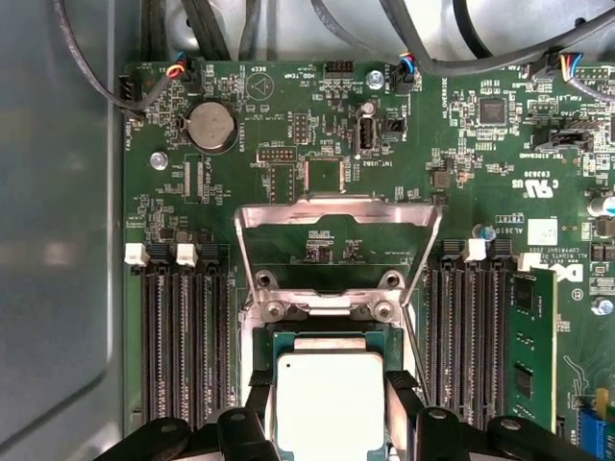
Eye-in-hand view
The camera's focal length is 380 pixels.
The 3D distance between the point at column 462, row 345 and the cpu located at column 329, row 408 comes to 64mm.
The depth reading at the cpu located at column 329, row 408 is 146mm.
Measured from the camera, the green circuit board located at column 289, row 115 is 166mm away.
